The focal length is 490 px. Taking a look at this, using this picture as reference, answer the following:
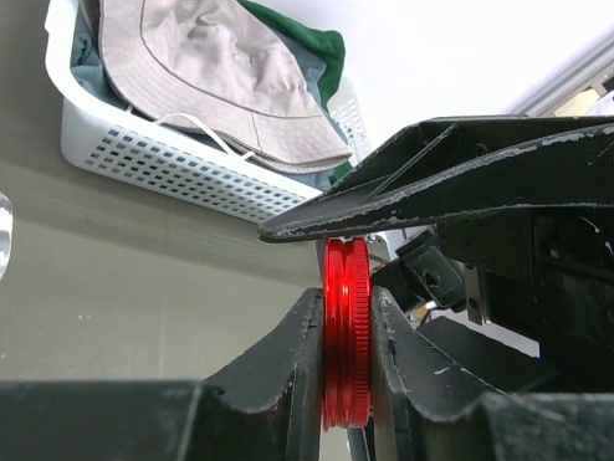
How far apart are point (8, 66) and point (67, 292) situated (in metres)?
0.213

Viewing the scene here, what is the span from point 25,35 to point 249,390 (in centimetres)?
49.7

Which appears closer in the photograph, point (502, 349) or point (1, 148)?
point (502, 349)

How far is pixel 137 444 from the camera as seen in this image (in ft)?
0.107

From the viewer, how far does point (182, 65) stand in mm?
449

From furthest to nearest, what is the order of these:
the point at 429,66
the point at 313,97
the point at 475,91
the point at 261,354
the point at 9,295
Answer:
the point at 475,91, the point at 429,66, the point at 313,97, the point at 9,295, the point at 261,354

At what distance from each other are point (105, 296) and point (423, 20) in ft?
1.679

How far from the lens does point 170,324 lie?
0.394 m

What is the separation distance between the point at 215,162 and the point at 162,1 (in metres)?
0.159

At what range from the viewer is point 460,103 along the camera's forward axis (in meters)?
0.756

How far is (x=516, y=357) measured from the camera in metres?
0.181

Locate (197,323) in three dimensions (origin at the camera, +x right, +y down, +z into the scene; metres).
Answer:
(-0.091, 0.077, 0.409)

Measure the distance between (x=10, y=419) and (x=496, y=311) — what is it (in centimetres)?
19.3

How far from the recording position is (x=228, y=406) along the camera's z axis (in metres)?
0.042

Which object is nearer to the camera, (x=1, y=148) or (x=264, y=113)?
(x=1, y=148)

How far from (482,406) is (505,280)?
0.561 ft

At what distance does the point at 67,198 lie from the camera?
39.6 centimetres

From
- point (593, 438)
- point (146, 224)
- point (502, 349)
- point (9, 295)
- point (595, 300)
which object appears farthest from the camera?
point (146, 224)

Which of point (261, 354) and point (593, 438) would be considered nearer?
point (593, 438)

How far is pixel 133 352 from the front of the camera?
0.363m

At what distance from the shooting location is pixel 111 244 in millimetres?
400

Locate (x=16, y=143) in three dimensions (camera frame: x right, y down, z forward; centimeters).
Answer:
(-22.6, -6.8, 39.4)

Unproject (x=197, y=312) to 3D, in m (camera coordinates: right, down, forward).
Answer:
(-0.092, 0.069, 0.415)
